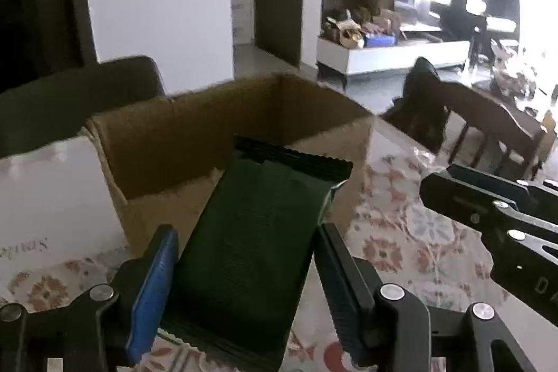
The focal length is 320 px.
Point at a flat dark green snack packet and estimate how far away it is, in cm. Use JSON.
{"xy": [255, 255], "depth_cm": 11.5}
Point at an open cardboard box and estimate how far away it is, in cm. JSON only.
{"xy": [196, 142], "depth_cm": 36.4}
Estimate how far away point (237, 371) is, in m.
0.229
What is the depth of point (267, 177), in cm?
13.4
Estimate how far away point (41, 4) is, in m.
1.115
